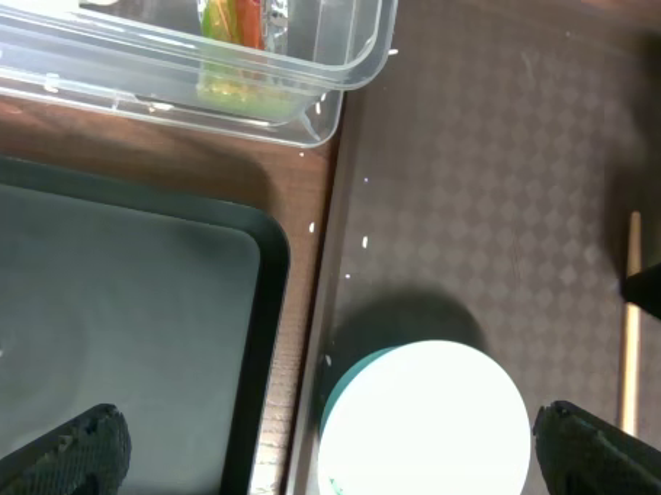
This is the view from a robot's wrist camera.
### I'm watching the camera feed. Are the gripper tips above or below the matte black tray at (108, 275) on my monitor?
The gripper tips appear below the matte black tray at (108, 275) in the 2D image.

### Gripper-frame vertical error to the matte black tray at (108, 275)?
You'd move 1.7 inches down.

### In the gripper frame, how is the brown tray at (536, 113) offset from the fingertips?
It's 5.5 inches right, 0.9 inches up and 10.1 inches forward in the gripper's frame.

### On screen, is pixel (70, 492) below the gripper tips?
Yes.

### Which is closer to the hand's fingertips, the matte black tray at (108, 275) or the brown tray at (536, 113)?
I'd say the matte black tray.

